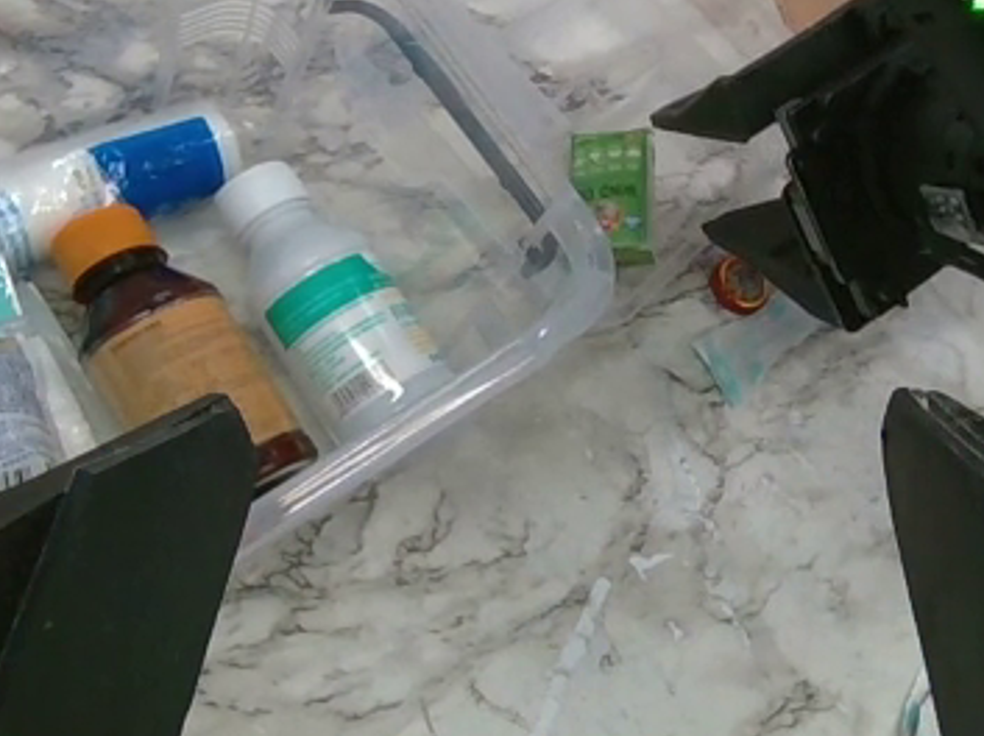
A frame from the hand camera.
Would the brown bottle near (165, 347) get closer to the centre if the camera's view shifted left?
yes
If this image had been mistakenly mirrored left-to-right, on which side of the brown bottle near (165, 347) would the white bottle near (363, 361) appear, right or left?
left
